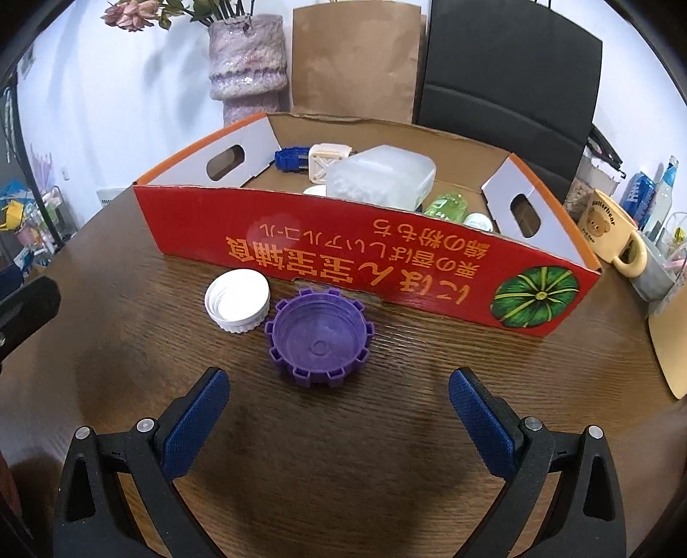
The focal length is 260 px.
(1) How far is the smaller white ribbed cap seen at x=238, y=300 from me, looking through this camera (cm)? Return JSON.
Solution: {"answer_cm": 14.4}
(2) Is the purple cap seen at x=318, y=337 nearer than 20 cm to the camera or not? Return JSON.
Solution: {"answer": true}
(3) i need the depth for the red cardboard box seen at x=369, y=253
(in cm) Return JSON.
Solution: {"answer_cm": 13.6}
(4) I want the depth gap: how far behind the spot at x=396, y=253 is the spot at x=229, y=235 (cm)? Return JSON.
Solution: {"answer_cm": 2.0}
